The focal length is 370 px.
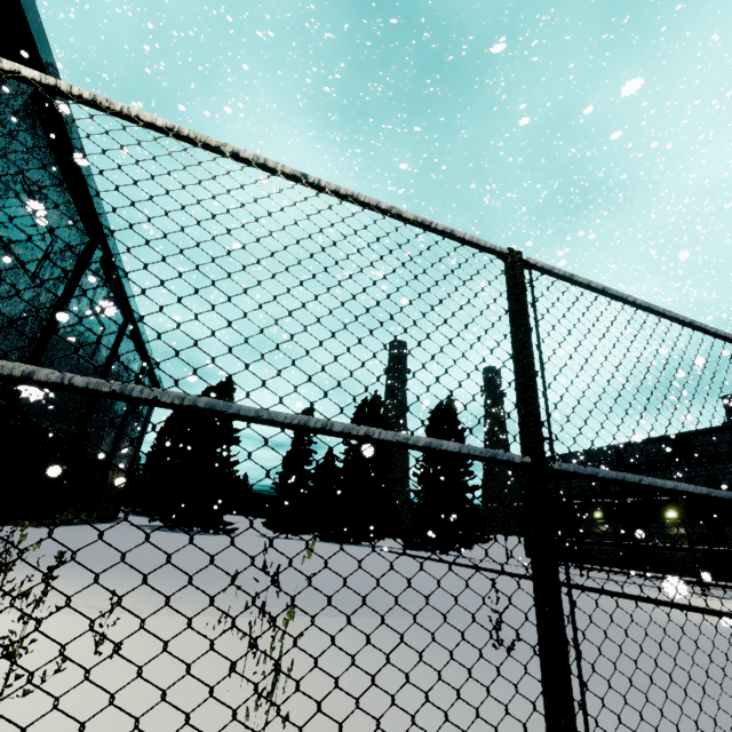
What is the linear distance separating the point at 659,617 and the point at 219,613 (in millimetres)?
8548

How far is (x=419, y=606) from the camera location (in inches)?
242

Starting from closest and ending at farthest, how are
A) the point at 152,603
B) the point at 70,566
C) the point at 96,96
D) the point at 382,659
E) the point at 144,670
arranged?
the point at 96,96, the point at 144,670, the point at 382,659, the point at 152,603, the point at 70,566

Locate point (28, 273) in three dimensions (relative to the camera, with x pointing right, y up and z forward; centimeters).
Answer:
(-1524, 415, 1650)

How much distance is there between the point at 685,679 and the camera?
121 inches

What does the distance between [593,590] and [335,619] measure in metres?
10.5

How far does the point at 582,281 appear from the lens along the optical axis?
10.0ft

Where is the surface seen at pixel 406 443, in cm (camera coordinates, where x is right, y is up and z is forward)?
(22, -41, 195)

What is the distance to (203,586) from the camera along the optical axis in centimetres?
616

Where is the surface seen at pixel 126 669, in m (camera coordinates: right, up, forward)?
(-1.49, -1.89, 2.28)

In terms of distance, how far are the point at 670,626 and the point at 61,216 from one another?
2580cm

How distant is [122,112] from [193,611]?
201 inches

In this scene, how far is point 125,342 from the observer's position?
30016 millimetres

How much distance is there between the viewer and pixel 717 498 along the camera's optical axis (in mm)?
2684

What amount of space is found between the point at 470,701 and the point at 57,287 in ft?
80.7

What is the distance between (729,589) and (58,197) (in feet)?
125

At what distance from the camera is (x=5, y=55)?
41.0ft

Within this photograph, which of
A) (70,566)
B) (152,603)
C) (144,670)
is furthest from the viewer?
(70,566)

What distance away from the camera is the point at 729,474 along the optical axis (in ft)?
80.4

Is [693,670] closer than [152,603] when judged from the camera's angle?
Yes

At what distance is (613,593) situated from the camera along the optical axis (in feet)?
33.6

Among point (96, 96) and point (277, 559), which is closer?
point (96, 96)

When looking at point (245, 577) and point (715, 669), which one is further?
point (245, 577)
